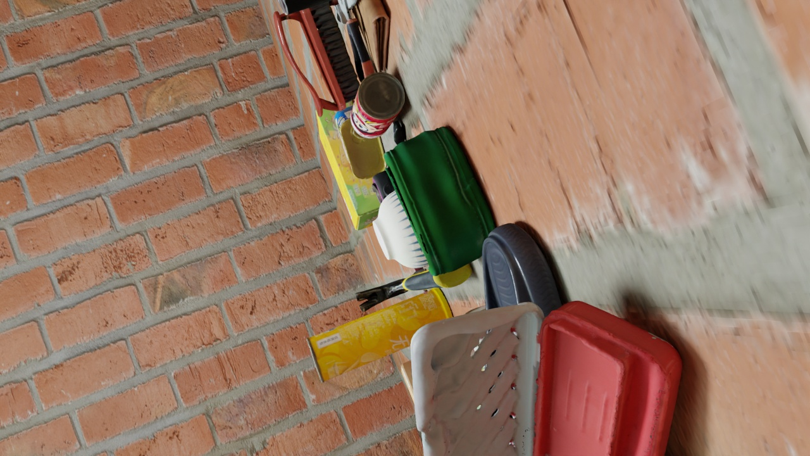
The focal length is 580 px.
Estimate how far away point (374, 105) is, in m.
0.675
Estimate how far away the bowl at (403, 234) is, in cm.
81.1
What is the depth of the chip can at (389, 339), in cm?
86.7
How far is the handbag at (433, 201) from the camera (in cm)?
55.9
